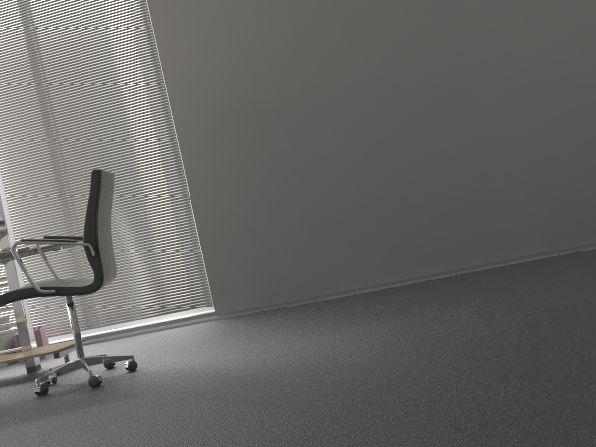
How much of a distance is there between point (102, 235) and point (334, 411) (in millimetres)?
1980

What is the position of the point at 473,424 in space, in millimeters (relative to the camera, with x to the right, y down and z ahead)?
(468, 538, 2428)

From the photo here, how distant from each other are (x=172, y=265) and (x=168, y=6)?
1.79 m

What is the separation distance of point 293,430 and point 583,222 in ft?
11.0

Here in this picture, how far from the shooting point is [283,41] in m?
5.72

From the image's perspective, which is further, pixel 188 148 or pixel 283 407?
pixel 188 148

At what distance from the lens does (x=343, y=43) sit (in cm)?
566

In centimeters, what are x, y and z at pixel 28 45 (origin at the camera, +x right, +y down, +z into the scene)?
(-194, -128, 608)

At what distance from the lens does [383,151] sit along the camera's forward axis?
5670 millimetres

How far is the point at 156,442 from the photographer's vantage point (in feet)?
9.61

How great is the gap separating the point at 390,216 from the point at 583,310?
2143 mm

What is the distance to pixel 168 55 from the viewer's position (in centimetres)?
585

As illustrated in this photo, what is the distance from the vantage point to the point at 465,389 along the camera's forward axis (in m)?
2.81

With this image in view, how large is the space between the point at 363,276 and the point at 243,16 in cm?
190

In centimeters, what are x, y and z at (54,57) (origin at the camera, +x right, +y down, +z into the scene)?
(-174, -119, 606)

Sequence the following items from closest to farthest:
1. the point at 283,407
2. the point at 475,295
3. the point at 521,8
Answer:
1. the point at 283,407
2. the point at 475,295
3. the point at 521,8

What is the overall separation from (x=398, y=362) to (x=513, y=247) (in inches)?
94.5

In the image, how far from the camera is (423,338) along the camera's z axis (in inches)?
149

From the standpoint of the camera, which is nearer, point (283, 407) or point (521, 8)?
point (283, 407)

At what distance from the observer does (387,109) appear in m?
5.65

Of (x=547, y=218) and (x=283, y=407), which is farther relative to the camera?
(x=547, y=218)

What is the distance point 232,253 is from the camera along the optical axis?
5.87 m

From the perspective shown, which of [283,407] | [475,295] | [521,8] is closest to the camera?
[283,407]
